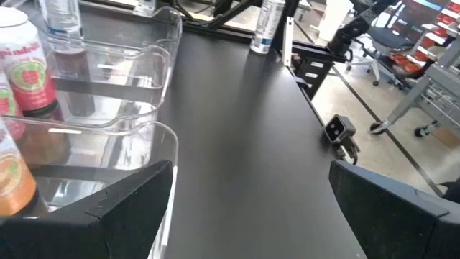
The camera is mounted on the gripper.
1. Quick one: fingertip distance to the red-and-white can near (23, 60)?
333mm
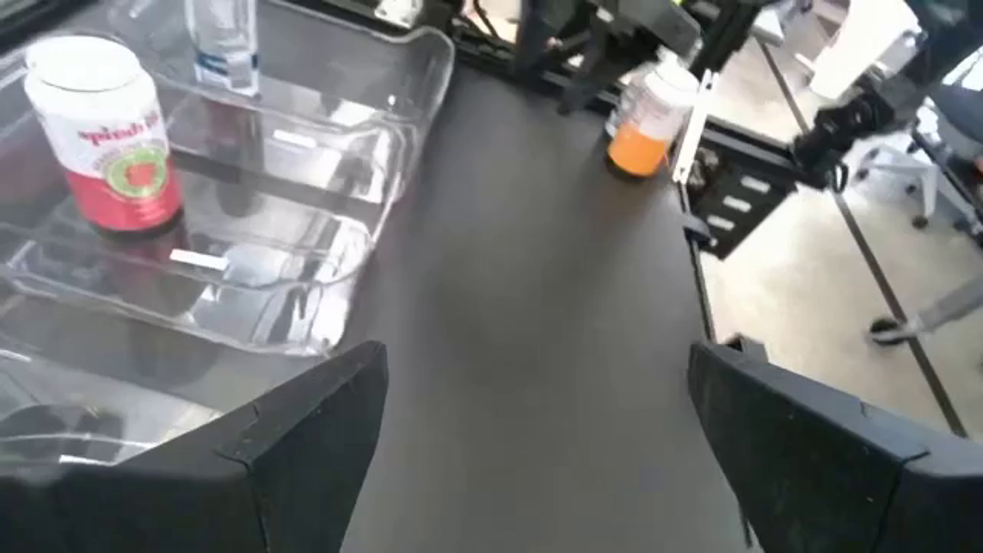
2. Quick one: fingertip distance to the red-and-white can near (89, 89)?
343mm
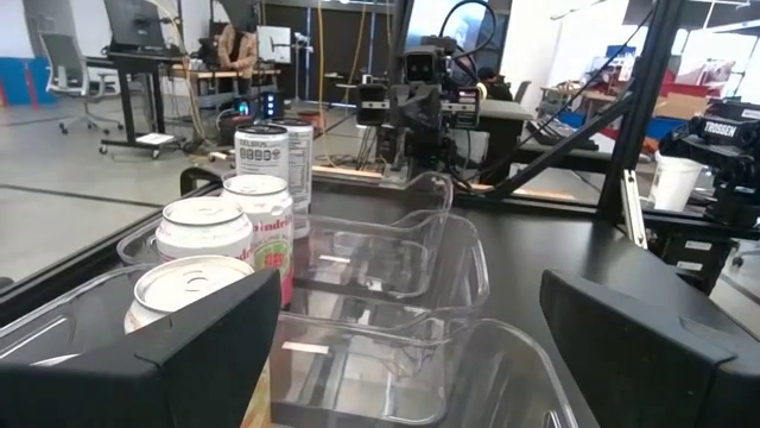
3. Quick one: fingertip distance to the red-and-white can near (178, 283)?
134mm
